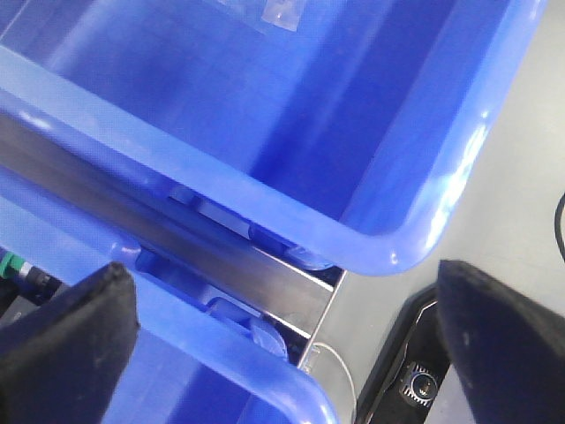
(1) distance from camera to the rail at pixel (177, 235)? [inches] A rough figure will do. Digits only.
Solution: 12
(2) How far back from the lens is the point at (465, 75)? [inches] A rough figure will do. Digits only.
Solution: 8
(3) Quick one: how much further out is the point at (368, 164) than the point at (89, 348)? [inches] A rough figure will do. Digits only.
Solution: 10
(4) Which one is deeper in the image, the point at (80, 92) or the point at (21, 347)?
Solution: point at (80, 92)
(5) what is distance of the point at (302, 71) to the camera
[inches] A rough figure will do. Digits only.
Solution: 14
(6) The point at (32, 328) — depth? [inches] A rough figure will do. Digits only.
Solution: 3
